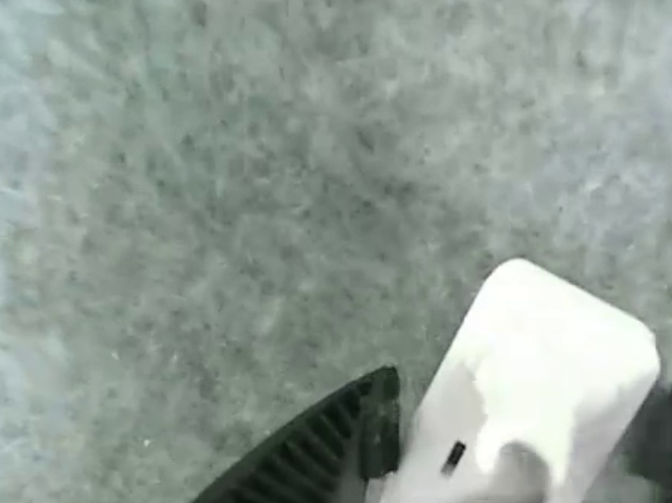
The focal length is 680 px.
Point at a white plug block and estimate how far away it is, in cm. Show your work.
Location: (536, 367)
Edge pixels: (433, 380), (600, 469)
Apparent size = sqrt((600 - 433)^2 + (469 - 380)^2) = 189 px
True size: about 3.3 cm
Depth = focal length * true size / apparent size = 680 * 3.3 / 189 = 11.9 cm
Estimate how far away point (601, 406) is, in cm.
11.4
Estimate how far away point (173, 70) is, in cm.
12.6
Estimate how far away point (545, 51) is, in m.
0.118
